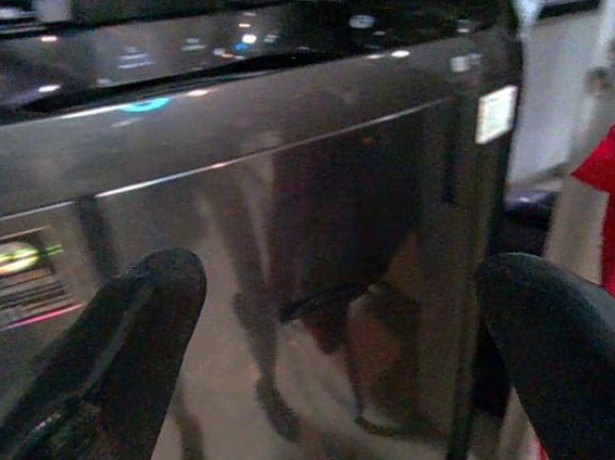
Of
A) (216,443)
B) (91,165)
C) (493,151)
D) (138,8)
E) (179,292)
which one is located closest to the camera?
(179,292)

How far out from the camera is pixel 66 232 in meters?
0.255

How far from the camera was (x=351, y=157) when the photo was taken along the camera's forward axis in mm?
350

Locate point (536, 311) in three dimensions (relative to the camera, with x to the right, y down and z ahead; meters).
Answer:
(0.042, 0.015, 0.080)

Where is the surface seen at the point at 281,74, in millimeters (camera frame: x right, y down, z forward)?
(-17, -105, 293)

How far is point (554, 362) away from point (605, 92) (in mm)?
512

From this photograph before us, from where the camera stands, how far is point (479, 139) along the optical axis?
448mm

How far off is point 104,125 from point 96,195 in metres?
0.042

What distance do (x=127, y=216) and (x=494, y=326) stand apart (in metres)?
0.233

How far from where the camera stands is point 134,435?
6.9 cm

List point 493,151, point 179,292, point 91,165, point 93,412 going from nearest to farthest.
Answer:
1. point 93,412
2. point 179,292
3. point 91,165
4. point 493,151

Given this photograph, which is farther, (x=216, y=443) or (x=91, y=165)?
(x=216, y=443)

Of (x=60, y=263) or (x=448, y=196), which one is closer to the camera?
(x=60, y=263)

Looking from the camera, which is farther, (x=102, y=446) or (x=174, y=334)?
(x=174, y=334)

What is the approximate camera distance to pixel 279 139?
30.5 cm

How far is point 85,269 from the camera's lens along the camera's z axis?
26.9 centimetres

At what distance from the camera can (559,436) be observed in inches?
2.86

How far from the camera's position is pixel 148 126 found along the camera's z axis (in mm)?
261

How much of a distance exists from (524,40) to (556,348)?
1.569 ft

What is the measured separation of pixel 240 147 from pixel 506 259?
22.6 centimetres

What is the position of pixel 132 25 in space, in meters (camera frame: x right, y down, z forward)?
(-0.245, -0.286, 0.603)

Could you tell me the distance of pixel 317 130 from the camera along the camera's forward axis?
320mm
